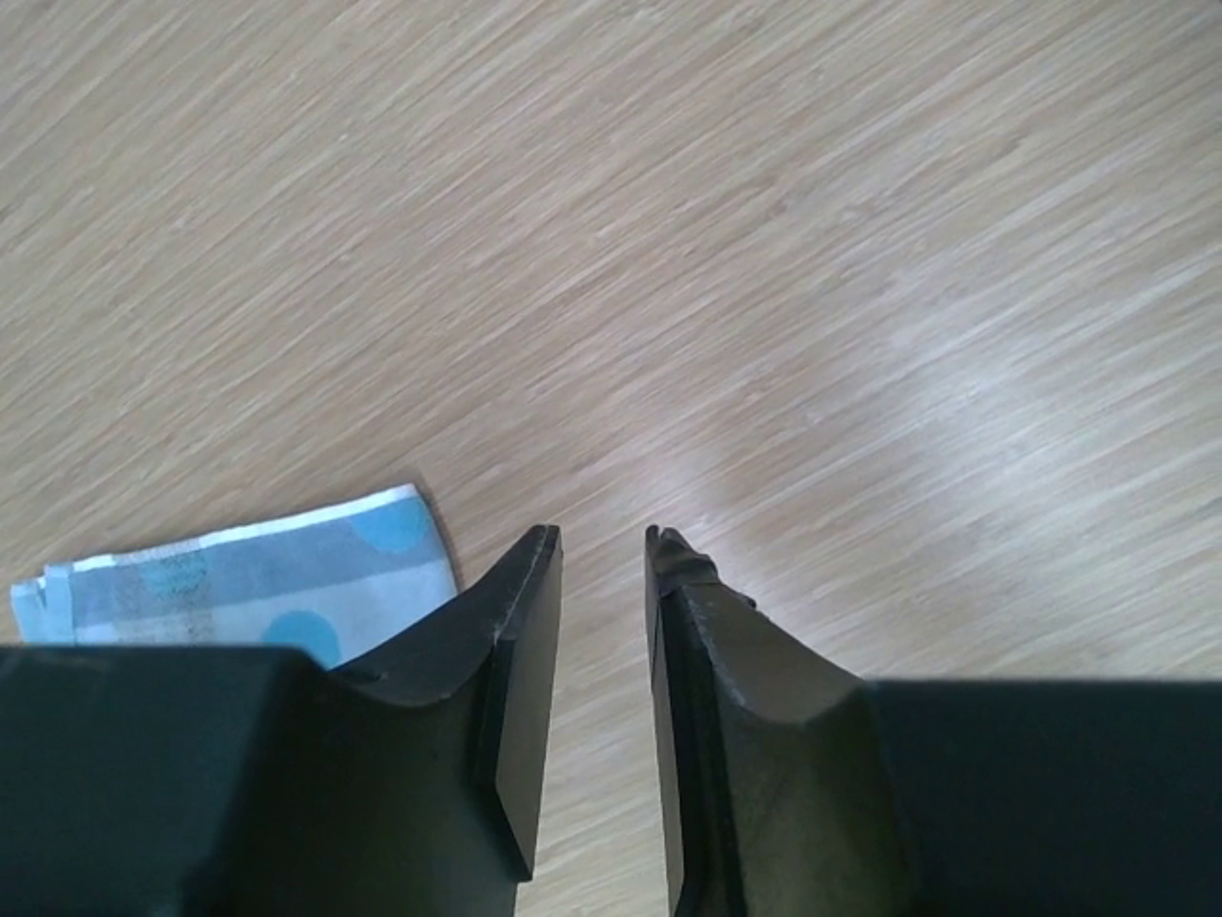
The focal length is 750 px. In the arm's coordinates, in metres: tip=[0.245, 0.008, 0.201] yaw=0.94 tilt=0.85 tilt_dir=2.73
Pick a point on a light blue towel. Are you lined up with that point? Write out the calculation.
Light blue towel: pixel (329, 581)
Going straight down, the gripper lands at: (711, 475)
Gap right in the image ≈ -0.183 m
Gap up in the image ≈ -0.056 m
Image right, in the arm's axes = (cos(yaw), sin(yaw)) = (cos(0.94), sin(0.94)) = (0.590, 0.808)
Image up, in the arm's axes = (-sin(yaw), cos(yaw)) = (-0.808, 0.590)
Move = gap right × image right + gap up × image up = -0.183 × (0.590, 0.808) + (-0.056) × (-0.808, 0.590) = (-0.063, -0.181) m
New position = tip + move = (0.245, 0.008) + (-0.063, -0.181) = (0.182, -0.173) m
Length of the move = √((-0.063)² + (-0.181)²) = 0.192 m
Lined up (within 0.02 m)? 0.192 ≥ 0.02, so no
